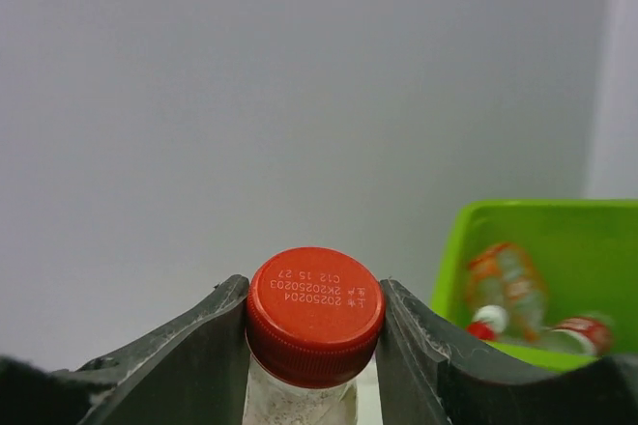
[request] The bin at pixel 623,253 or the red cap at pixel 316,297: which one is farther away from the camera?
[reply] bin
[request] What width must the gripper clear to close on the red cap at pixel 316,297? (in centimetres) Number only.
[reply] 3.6
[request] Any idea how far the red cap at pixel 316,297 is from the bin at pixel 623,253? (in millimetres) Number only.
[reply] 583
